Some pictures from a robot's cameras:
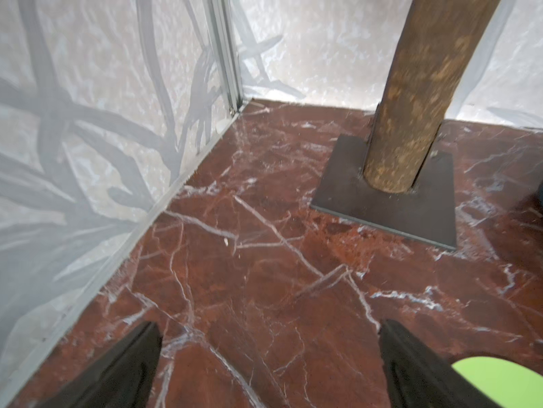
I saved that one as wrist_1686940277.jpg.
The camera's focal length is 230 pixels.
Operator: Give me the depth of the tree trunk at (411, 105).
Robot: around 7.7 in
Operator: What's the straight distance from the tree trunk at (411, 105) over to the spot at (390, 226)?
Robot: around 4.3 in
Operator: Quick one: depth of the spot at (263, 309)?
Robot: around 7.9 in
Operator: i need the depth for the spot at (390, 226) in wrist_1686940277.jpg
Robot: around 9.5 in
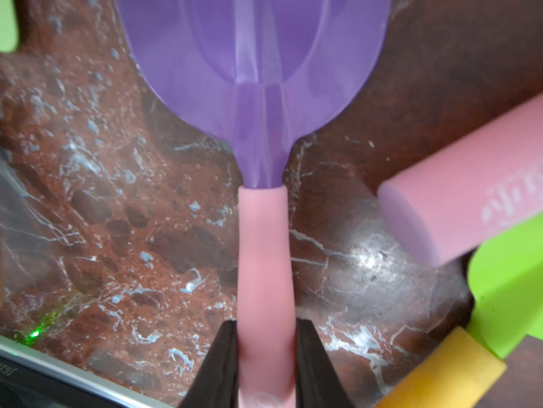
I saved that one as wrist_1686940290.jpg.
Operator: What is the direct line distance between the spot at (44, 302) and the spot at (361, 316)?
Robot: around 6.9 in
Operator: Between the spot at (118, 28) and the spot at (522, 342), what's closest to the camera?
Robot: the spot at (118, 28)
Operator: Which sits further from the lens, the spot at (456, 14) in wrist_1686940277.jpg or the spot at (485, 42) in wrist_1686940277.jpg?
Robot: the spot at (485, 42) in wrist_1686940277.jpg
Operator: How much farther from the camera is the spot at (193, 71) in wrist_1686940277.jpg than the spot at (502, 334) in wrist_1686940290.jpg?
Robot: 11.3 in
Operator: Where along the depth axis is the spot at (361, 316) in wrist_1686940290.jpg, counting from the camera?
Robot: around 4.1 in
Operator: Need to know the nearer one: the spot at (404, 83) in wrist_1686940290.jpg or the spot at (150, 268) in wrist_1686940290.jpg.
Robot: the spot at (404, 83) in wrist_1686940290.jpg
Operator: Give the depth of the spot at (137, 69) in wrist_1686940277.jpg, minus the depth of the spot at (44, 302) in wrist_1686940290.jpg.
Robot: 6.2 in
